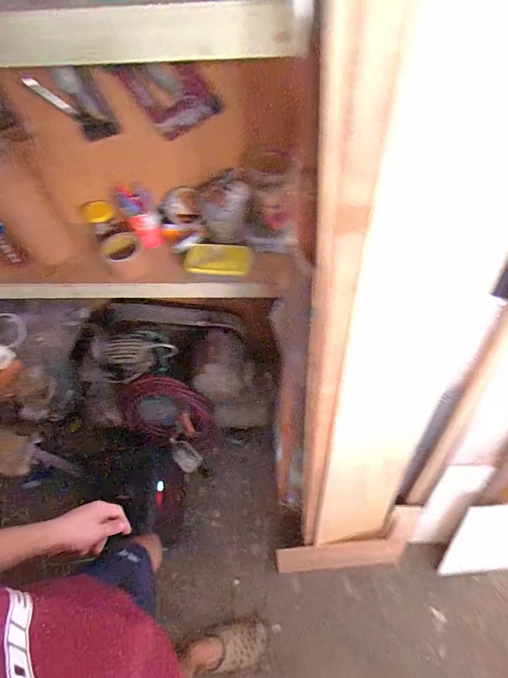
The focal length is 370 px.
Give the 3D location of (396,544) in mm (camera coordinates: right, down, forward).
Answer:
(452, 648, 1155)

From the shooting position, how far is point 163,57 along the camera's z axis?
0.482 metres

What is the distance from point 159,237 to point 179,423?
64.6 centimetres

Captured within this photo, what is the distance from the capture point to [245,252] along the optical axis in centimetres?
81.6

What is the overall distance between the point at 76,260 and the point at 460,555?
4.707ft

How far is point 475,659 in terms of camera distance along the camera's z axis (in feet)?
3.621

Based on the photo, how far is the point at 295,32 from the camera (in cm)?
44.8

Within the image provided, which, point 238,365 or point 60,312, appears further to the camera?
point 238,365

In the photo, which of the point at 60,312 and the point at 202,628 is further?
the point at 202,628

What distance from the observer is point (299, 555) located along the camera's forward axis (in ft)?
3.768

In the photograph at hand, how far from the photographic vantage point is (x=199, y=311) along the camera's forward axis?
1172mm

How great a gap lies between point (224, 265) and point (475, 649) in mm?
1367

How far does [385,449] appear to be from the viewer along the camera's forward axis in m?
0.887

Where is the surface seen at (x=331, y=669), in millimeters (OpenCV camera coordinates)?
(235, 1001, 1108)

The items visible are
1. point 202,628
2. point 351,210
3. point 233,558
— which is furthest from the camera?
point 233,558

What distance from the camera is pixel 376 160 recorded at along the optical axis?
15.66 inches

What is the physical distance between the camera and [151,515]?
120.8 cm

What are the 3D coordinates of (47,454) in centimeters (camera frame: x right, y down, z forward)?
(-66.8, 37.2, 117.9)

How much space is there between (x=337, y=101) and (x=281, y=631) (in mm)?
1390

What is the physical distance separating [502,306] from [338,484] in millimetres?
617

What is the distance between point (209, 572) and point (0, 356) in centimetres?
94.8

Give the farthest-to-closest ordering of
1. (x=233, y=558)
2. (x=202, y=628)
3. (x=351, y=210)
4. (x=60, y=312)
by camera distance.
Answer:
(x=233, y=558) → (x=202, y=628) → (x=60, y=312) → (x=351, y=210)
